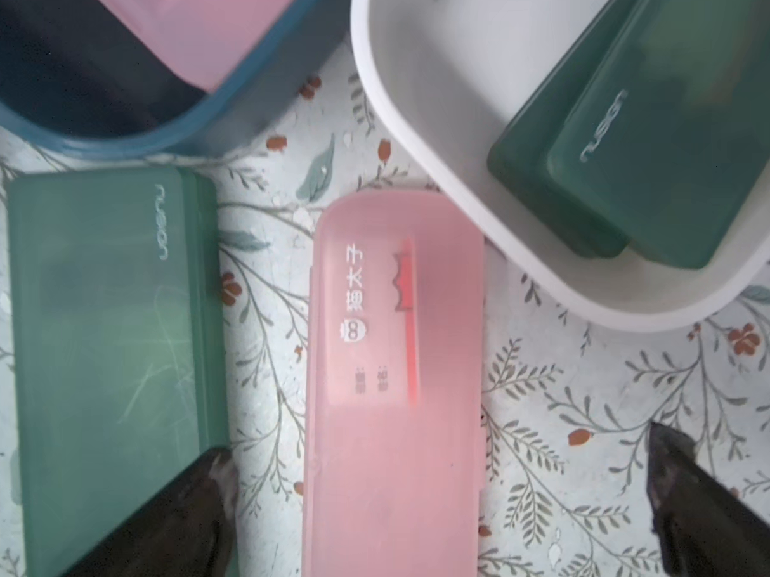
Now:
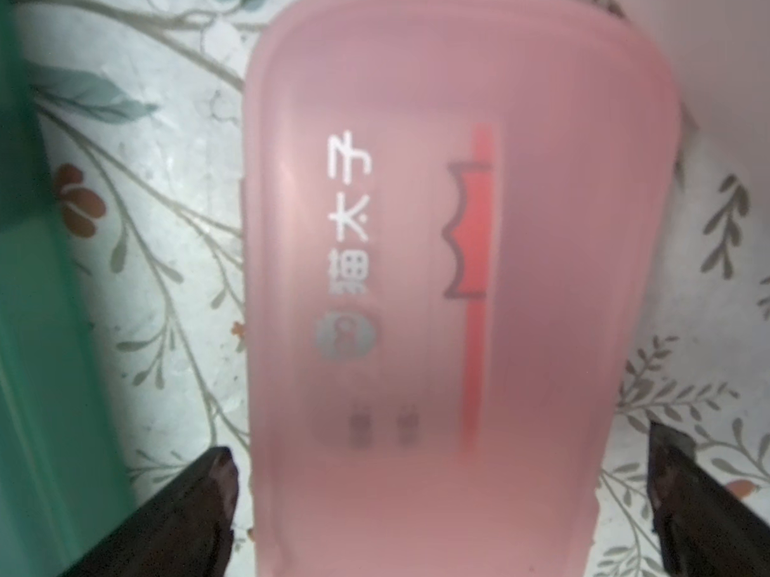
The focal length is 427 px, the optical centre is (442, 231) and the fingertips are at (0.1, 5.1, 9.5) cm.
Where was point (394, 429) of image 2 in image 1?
[376, 380]
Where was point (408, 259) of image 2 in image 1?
[379, 293]
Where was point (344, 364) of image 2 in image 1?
[353, 345]
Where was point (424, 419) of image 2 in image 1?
[389, 374]
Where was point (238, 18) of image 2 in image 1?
[308, 206]
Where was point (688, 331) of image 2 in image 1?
[526, 335]
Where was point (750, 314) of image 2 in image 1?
[556, 323]
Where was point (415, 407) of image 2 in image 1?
[385, 367]
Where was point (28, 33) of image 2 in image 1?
[221, 218]
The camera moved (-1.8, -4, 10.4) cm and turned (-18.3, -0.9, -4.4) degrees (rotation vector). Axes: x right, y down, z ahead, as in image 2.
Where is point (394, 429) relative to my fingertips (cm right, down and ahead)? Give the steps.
In image 1: (376, 380)
Lens distortion: small
With the camera's turn undone = (376, 380) rotated by (18.3, 0.9, 4.4) degrees = (381, 233)
Parallax in y = 233 - 429 = -196 px
Pixels from centre = 233 - 231 = 2 px
Depth = (focal length * move down - pixels from centre * move ahead) / parallax = (427 * (-4) - 2 * 10.4) / (-196) = (-1708 - 20.8) / (-196) = -1728.8 / (-196) = 8.8 cm
Right of the camera ~ -1.0 cm
Down from the camera ~ 3.8 cm
Offset = (right, down, depth) - fingertips = (-1.0, 3.8, 8.8) - (0.1, 5.1, 9.5) = (-1.1, -1.3, -0.7) cm
Between the fingers? maybe
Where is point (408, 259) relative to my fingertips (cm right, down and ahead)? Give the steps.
In image 1: (379, 293)
Lens distortion: small, but non-square pixels can throw off triangulation
Estimated depth ~ 7.6 cm
Right of the camera = (x - centre x) * depth / focal length = (408 - 442) * 7.6 / 427 = -0.6 cm
Down from the camera = (y - centre y) * depth / focal length = (259 - 231) * 7.6 / 427 = 0.5 cm
Offset = (right, down, depth) - fingertips = (-0.6, 0.5, 7.6) - (0.1, 5.1, 9.5) = (-0.7, -4.6, -1.9) cm
Between the fingers? no
